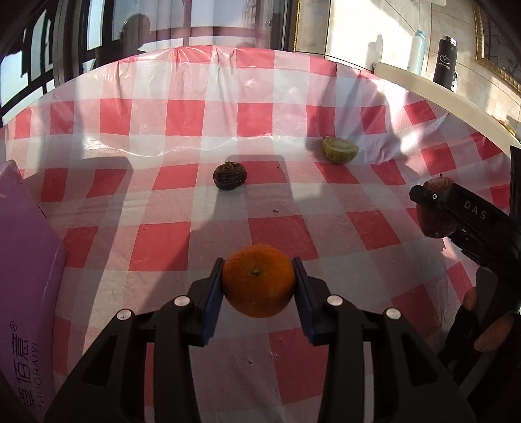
depth at the shrivelled fruit at pixel (230, 176) ... 22.3 centimetres.
the tablecloth at pixel (163, 234) depth from viewpoint ... 17.7 centimetres.
the orange at pixel (259, 280) width, estimated ... 3.7 centimetres.
the shrivelled fruit at pixel (230, 176) width ... 4.0 centimetres.
the orange at pixel (259, 280)/the cut fruit at pixel (340, 150) farther from lens ... The cut fruit.
